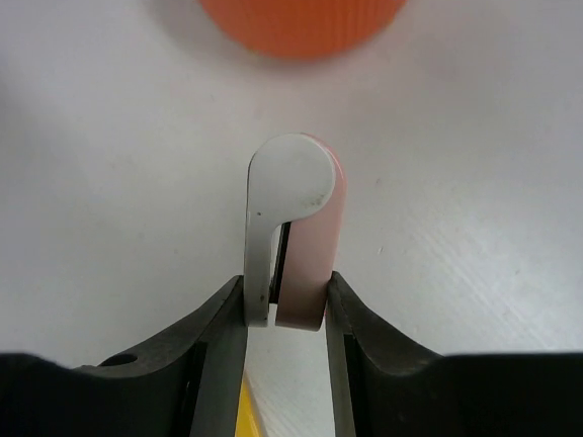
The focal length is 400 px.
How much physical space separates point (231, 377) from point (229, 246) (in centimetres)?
15.3

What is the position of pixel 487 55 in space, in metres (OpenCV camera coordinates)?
(0.121, -0.101, 0.245)

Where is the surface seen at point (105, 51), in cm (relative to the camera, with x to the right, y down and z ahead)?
(-12.8, -11.6, 28.1)

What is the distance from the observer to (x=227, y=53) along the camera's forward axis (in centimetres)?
26.8

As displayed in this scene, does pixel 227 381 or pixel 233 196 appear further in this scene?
pixel 233 196

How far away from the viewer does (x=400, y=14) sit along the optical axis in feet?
0.838

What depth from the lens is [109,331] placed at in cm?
25.5

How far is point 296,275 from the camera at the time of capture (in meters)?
0.129

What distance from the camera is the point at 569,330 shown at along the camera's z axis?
218 mm

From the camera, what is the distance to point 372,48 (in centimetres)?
25.5

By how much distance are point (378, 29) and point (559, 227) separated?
0.163 m

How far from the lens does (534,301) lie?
22.3 cm

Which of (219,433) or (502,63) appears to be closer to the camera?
(219,433)

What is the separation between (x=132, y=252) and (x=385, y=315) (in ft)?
0.539

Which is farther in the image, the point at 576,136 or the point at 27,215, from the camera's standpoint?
the point at 27,215

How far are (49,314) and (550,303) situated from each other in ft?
1.017

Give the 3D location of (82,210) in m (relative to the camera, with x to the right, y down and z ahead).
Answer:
(-0.139, -0.005, 0.268)

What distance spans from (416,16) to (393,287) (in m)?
0.171

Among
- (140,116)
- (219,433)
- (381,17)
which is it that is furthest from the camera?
(140,116)

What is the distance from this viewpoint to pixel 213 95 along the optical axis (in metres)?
0.266

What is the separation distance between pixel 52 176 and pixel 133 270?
0.088 metres

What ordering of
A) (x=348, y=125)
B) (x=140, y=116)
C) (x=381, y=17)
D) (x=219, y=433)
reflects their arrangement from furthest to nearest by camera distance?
(x=140, y=116), (x=348, y=125), (x=381, y=17), (x=219, y=433)

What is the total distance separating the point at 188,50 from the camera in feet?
0.893
